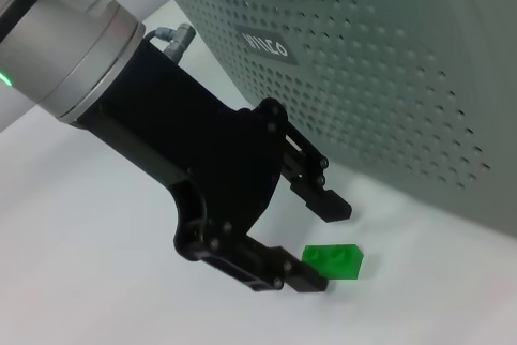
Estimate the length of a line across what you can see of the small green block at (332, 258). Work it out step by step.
Real span ≈ 1.7 cm
Endpoints: (332, 244), (332, 279)
Apparent span = 279 - 244 = 35 px
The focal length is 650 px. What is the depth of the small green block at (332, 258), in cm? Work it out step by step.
Distance = focal length · real span / apparent span = 650 · 1.7 / 35 = 31.6 cm
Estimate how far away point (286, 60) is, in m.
0.34
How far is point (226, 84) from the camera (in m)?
0.56
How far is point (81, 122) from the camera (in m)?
0.25
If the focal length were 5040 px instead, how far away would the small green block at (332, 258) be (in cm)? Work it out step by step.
Distance = focal length · real span / apparent span = 5040 · 1.7 / 35 = 244.8 cm
